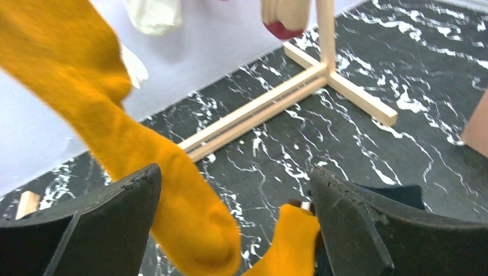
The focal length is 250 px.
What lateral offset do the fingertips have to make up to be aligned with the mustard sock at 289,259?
5.5 centimetres to the right

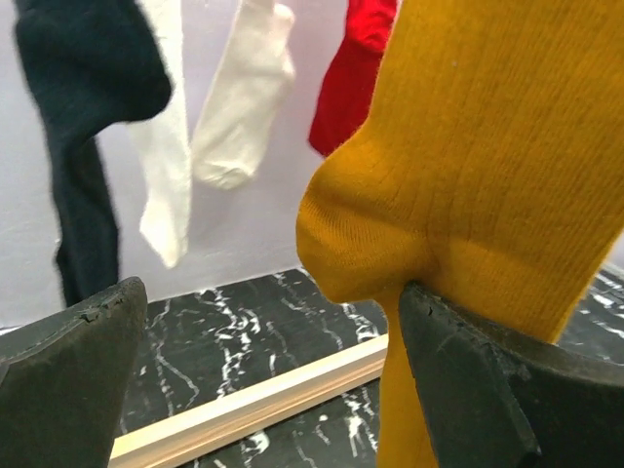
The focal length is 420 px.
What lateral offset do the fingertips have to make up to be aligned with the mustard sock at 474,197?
5.1 centimetres to the right

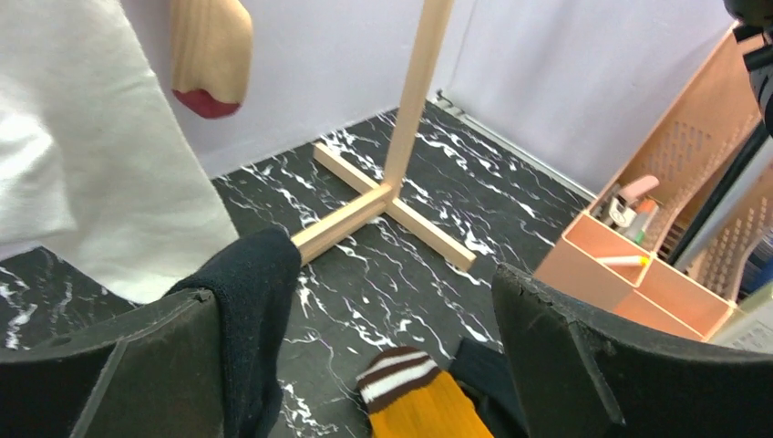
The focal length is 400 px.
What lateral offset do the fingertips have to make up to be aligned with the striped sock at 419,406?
3.4 centimetres to the right

